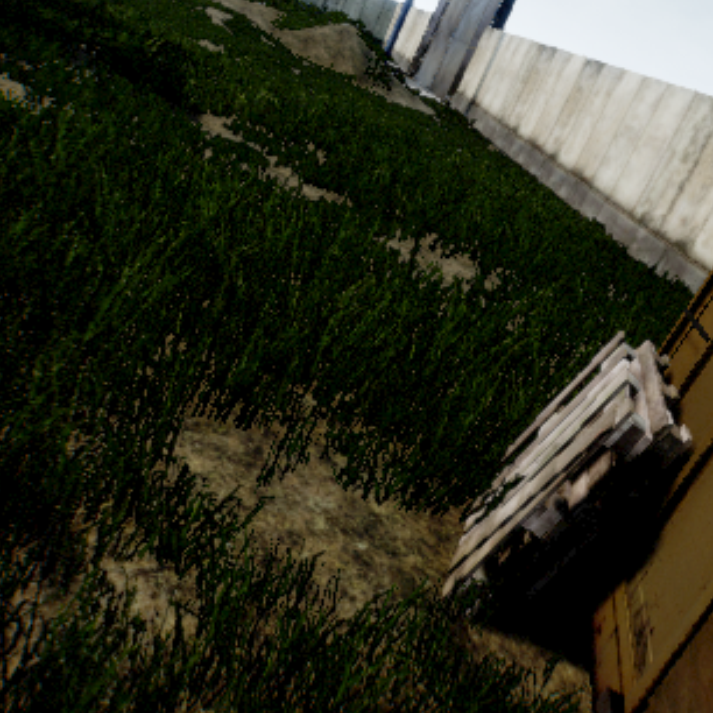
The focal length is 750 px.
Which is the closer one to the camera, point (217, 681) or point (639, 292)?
point (217, 681)

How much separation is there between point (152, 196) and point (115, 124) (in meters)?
2.19

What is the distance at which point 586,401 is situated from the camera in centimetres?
392

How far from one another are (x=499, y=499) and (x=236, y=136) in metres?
7.76

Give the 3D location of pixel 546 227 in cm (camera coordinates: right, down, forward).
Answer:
(329, -225, 1233)

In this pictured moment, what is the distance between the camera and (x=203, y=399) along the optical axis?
170 inches

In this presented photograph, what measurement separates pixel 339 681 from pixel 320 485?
5.04 ft

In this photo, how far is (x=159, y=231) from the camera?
5.46 m

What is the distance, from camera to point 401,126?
1645 centimetres

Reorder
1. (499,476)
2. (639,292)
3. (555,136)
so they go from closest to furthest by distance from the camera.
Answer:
1. (499,476)
2. (639,292)
3. (555,136)

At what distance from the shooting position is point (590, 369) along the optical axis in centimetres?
435

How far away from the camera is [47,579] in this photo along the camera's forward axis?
10.2ft

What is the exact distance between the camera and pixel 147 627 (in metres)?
3.07

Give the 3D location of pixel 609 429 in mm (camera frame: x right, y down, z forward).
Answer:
(1074, 302, 3072)

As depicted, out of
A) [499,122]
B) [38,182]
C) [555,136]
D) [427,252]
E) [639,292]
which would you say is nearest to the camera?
[38,182]

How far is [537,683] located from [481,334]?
3.01 meters

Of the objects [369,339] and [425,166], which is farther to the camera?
[425,166]

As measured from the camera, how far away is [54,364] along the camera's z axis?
3.48 m

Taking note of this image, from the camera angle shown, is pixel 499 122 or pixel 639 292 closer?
pixel 639 292

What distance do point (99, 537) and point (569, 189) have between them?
17314mm

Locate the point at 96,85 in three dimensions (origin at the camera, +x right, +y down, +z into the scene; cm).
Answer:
(-295, -320, 890)

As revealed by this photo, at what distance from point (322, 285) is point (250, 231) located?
0.72 m

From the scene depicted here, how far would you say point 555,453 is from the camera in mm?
3782
